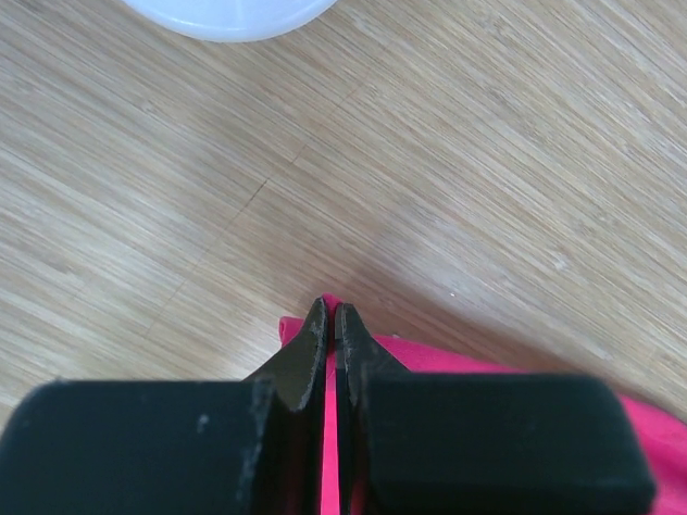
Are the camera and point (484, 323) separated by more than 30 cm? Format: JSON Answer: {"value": false}
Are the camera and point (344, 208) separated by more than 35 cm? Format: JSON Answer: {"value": false}
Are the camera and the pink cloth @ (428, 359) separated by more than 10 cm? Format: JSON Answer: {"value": true}
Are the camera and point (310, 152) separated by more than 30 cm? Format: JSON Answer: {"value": false}
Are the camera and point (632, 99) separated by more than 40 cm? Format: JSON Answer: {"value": false}
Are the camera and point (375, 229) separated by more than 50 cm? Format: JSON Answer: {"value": false}
